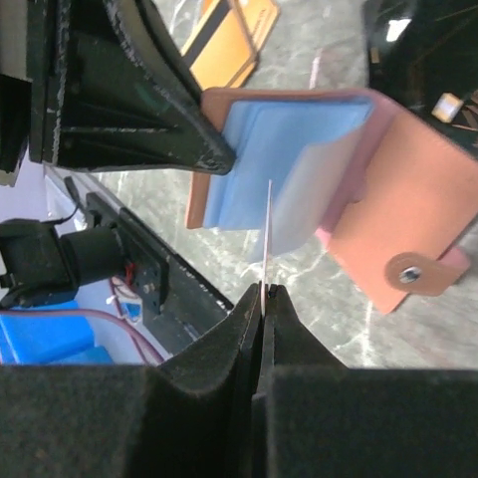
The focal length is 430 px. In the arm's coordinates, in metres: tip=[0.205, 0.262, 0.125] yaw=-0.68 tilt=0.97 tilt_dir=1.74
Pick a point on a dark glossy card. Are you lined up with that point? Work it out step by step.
Dark glossy card: at (462, 54)
Where the gripper would land if lowered vertically: (434, 231)
Offset right in the image ≈ 0.007 m
Offset up in the image ≈ 0.083 m
Image right, in the arm's axes = (cos(yaw), sin(yaw)) = (cos(-0.68), sin(-0.68)) = (0.778, -0.629)
Image up, in the arm's axes = (-sin(yaw), cos(yaw)) = (0.629, 0.778)
Move = offset right * image right + offset up * image up = 0.007 * (0.778, -0.629) + 0.083 * (0.629, 0.778) = (0.058, 0.060) m
Target = tip + move = (0.205, 0.262) + (0.058, 0.060) = (0.263, 0.322) m
Length of the move = sqrt(0.058^2 + 0.060^2) = 0.083 m
Lined up (within 0.02 m)? 0.083 >= 0.02, so no
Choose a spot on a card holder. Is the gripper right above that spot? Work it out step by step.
Card holder: at (412, 189)
Where the gripper would land if lowered vertically: (434, 231)
Offset right in the image ≈ -0.014 m
Offset up in the image ≈ 0.019 m
Image right, in the arm's axes = (cos(yaw), sin(yaw)) = (cos(-0.68), sin(-0.68)) = (0.778, -0.629)
Image up, in the arm's axes = (-sin(yaw), cos(yaw)) = (0.629, 0.778)
Move = offset right * image right + offset up * image up = -0.014 * (0.778, -0.629) + 0.019 * (0.629, 0.778) = (0.001, 0.024) m
Target = tip + move = (0.205, 0.262) + (0.001, 0.024) = (0.206, 0.286) m
Length of the move = sqrt(0.001^2 + 0.024^2) = 0.024 m
Lined up (within 0.02 m)? 0.024 >= 0.02, so no
